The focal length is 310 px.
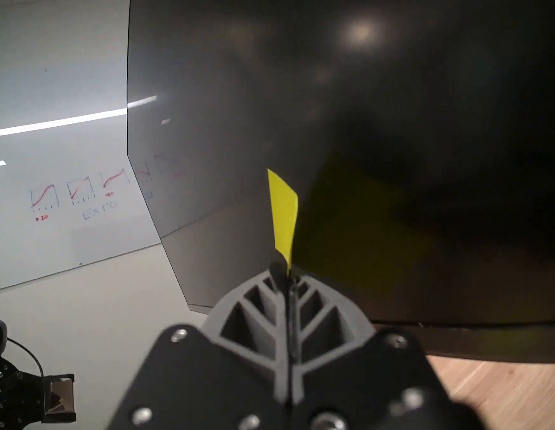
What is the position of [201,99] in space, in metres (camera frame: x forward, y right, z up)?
(0.221, -0.056, 0.085)

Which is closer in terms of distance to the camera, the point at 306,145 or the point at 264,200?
the point at 306,145

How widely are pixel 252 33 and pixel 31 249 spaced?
1.90 m

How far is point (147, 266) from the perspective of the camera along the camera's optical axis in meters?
1.71

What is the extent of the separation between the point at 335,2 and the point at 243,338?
0.12m

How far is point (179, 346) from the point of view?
0.07 m

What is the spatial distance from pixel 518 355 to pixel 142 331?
182.2 centimetres

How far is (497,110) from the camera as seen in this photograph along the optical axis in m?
0.07

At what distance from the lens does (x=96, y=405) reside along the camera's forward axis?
1.44 m

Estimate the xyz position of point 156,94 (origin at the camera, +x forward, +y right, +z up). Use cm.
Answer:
(31.5, -13.1, 12.8)

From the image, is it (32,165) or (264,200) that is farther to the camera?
(32,165)

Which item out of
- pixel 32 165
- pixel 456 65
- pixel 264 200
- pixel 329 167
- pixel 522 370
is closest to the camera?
pixel 456 65

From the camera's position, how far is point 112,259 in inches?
65.03

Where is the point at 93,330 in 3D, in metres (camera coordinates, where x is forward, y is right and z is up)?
(1.537, -0.954, -0.608)

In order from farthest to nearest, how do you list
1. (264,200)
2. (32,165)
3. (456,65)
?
(32,165) > (264,200) > (456,65)

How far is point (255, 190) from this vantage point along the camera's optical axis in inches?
7.79

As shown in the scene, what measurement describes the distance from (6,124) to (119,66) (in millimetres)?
780

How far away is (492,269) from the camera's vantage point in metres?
0.09

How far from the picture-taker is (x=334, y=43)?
0.342 feet

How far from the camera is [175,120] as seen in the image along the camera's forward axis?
29.0cm

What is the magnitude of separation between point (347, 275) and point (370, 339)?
72 millimetres

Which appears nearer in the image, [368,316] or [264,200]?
[368,316]

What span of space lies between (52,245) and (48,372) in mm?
655
